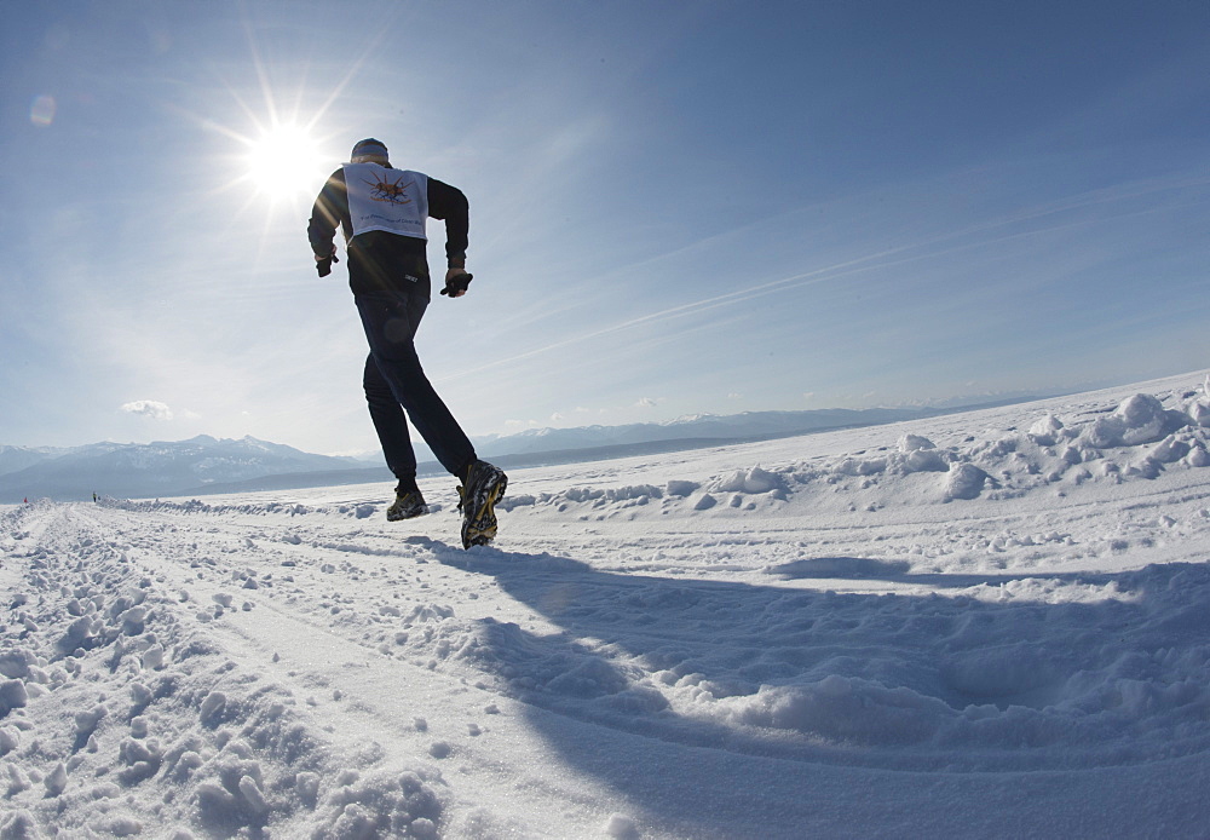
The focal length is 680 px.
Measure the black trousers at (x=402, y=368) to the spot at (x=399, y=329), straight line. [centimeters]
~15.6 cm
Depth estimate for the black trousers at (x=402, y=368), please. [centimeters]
~265.7 cm
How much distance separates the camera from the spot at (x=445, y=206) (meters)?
~2.902 m
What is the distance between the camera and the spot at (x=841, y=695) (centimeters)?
~116.9 cm
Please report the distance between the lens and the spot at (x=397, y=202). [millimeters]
~2748 mm
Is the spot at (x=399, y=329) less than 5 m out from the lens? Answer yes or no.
Yes
